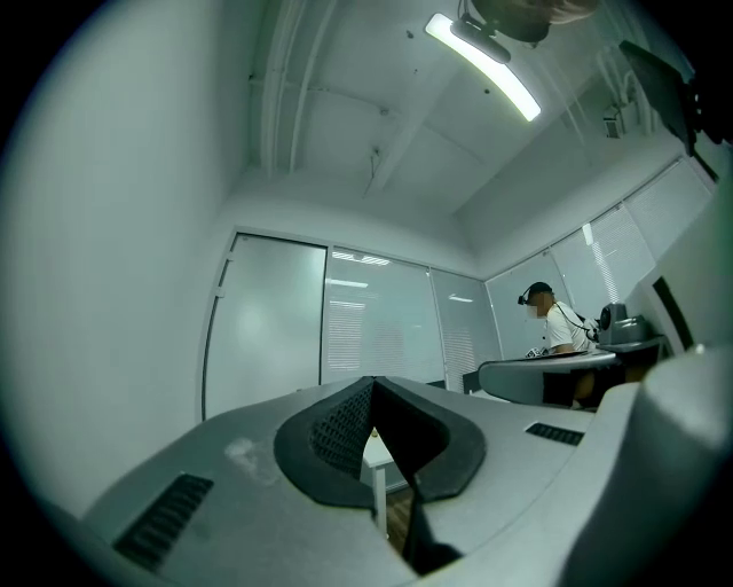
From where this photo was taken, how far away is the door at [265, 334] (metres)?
1.20 m

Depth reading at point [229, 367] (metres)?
1.01 m

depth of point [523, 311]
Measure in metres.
1.98 m

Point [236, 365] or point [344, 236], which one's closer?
Point [236, 365]

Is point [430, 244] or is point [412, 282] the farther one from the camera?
Point [430, 244]

